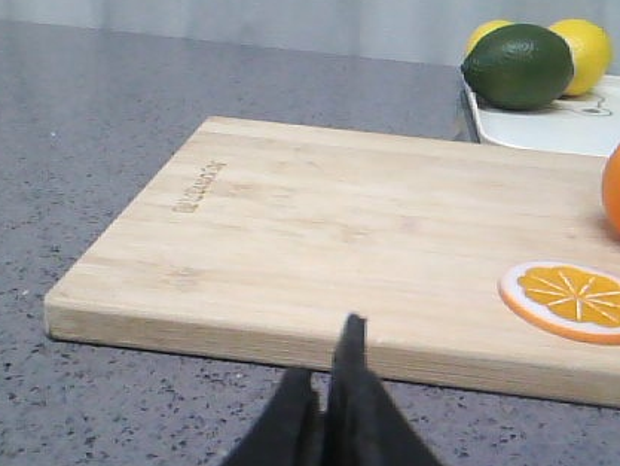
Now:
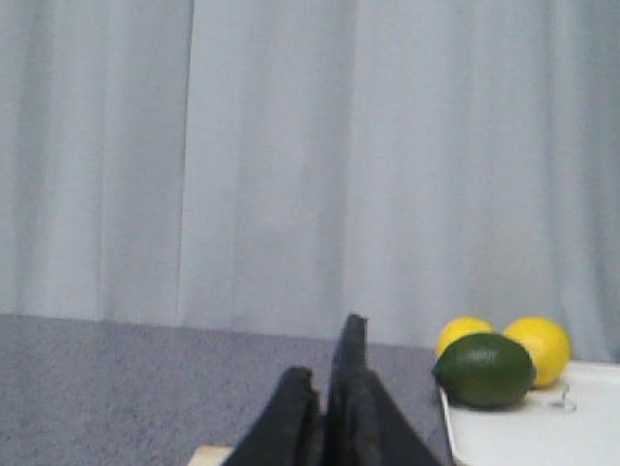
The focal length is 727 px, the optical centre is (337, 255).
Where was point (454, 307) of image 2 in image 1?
[484, 19]
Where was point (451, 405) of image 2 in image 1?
[479, 104]
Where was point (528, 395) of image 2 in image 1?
[560, 102]
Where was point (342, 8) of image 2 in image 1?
out of view
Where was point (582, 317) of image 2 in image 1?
out of view
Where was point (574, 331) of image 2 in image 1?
[614, 49]
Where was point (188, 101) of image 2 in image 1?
out of view
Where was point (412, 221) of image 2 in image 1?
out of view
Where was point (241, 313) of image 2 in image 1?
[250, 23]
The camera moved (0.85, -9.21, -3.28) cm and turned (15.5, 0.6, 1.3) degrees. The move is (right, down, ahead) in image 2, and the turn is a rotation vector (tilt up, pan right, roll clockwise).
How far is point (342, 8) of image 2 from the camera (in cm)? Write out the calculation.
Same point in image 1: out of view, so can't triangulate
Estimated depth: about 77.2 cm
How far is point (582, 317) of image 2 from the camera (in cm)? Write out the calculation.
Same point in image 1: out of view, so can't triangulate
Estimated depth: about 81.7 cm
